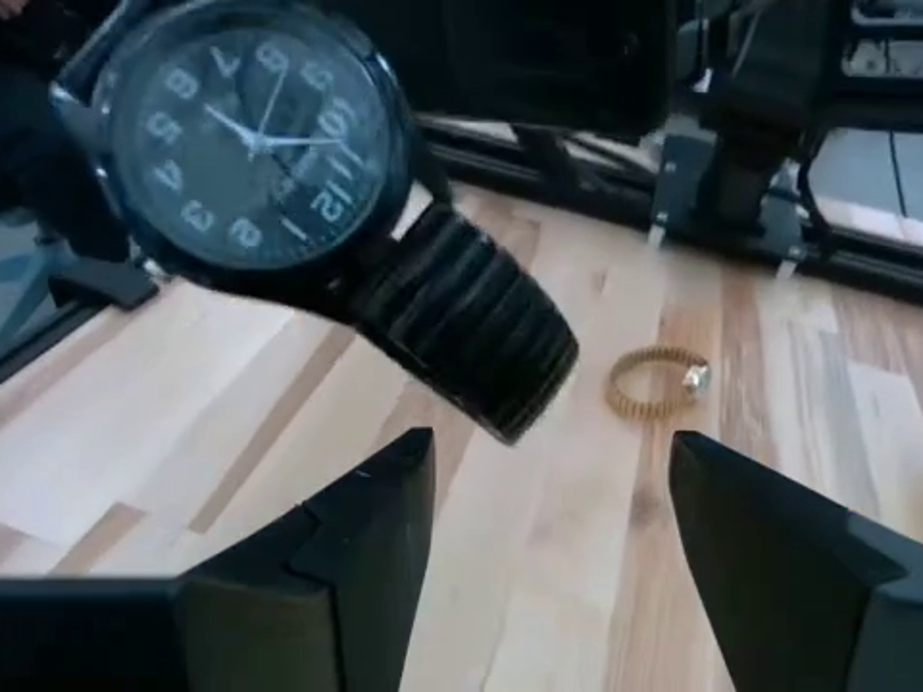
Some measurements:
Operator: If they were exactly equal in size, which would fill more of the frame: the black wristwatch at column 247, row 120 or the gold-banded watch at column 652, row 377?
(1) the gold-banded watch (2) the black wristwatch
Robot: 2
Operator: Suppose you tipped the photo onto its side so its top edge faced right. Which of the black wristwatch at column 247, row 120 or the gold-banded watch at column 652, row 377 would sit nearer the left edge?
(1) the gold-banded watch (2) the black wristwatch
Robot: 1
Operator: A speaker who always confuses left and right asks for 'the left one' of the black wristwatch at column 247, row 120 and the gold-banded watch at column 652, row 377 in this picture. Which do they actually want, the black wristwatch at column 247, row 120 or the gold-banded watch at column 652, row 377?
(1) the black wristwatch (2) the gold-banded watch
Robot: 2
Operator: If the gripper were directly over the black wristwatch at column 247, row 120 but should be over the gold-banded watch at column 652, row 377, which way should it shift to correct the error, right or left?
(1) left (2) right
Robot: 2
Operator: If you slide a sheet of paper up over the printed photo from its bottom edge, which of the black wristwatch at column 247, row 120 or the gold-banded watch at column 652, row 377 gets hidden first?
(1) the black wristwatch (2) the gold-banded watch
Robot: 2
